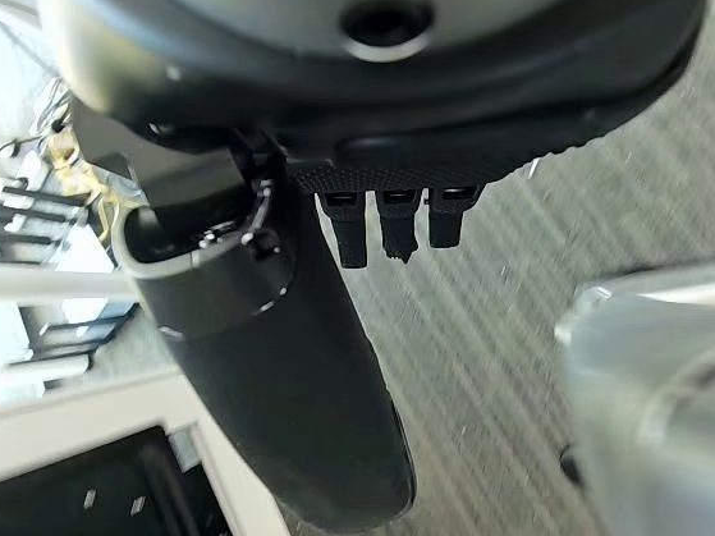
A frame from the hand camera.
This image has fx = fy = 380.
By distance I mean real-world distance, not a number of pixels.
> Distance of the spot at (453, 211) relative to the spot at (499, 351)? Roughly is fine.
55 centimeters.
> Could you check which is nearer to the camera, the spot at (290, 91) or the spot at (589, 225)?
The spot at (290, 91).
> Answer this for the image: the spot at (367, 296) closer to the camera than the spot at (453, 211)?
No.
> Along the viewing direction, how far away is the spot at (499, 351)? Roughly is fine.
62 centimeters.
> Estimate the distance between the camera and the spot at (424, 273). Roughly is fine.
67 centimeters.
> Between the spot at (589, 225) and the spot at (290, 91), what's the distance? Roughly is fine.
63 centimeters.
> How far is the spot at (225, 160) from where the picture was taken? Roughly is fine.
6 centimeters.
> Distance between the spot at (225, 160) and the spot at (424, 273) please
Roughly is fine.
63 centimeters.
